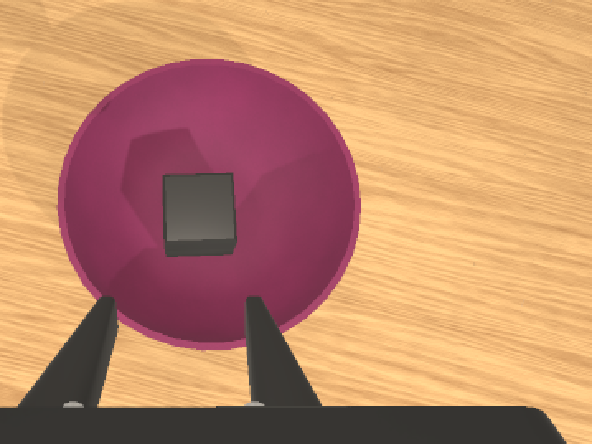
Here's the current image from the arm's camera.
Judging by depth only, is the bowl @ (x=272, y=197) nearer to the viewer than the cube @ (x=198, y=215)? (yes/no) no
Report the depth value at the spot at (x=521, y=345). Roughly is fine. It's about 289 millimeters away.
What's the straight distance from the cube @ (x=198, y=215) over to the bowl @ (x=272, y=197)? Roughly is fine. I'd say 53 millimeters.
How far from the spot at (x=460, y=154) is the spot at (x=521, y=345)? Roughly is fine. Looks like 101 millimeters.
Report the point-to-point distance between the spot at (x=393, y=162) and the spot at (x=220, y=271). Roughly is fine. Around 110 millimeters, point to point.
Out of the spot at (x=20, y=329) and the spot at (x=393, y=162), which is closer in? The spot at (x=20, y=329).
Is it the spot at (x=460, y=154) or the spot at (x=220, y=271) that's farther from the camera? Looks like the spot at (x=460, y=154).
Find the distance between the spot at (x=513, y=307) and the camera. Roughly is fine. The depth is 293 millimeters.
